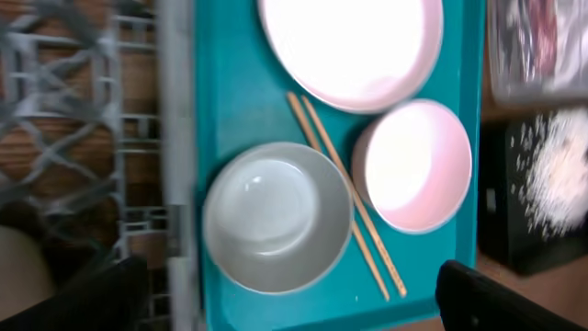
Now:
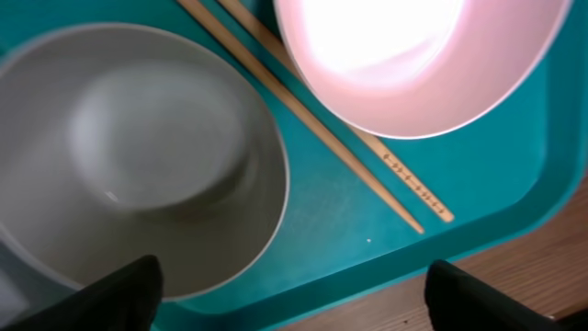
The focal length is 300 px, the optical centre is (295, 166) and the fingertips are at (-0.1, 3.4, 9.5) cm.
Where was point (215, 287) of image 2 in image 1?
[281, 293]
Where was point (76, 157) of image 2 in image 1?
[227, 201]
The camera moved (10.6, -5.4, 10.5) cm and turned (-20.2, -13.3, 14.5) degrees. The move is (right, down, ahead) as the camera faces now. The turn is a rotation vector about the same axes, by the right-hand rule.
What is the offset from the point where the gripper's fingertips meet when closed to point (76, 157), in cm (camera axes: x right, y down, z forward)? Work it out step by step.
Same point in image 1: (227, 201)
Lens distortion: small
Corrected for the turn = (227, 201) rotated by (20.2, 13.3, -14.5) degrees = (295, 102)
Shift in x = 295 - 76 = 219 px
Pixels from centre = 295 - 295 = 0 px
Depth = (focal length * move right - pixels from centre * move ahead) / shift = (300 * 10.6 - 0 * 10.5) / 219 = (3180 - 0) / 219 = 3180 / 219 = 14.5 cm
Right of the camera = (x - centre x) * depth / focal length = (76 - 295) * 14.5 / 300 = -10.6 cm
Down from the camera = (y - centre y) * depth / focal length = (157 - 166) * 14.5 / 300 = -0.4 cm
From the fingertips = (right, down, depth) - fingertips = (-10.6, -0.4, 14.5) - (-0.1, 3.4, 9.5) = (-10.5, -3.8, 5.0) cm
Between the fingers? no
